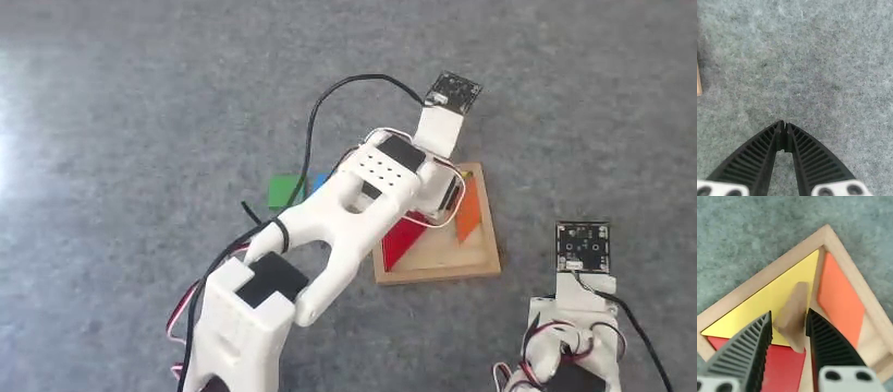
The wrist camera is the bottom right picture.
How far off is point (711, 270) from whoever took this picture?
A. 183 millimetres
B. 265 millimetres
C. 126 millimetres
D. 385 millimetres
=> C
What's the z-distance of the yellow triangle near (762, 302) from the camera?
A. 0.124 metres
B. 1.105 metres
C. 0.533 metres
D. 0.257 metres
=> A
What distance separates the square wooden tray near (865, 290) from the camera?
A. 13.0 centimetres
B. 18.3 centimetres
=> A
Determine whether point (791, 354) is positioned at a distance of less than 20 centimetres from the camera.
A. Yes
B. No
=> A
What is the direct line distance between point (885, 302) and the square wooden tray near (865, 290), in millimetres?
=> 26 millimetres.
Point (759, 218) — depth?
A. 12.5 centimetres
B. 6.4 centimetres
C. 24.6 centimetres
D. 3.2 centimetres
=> A
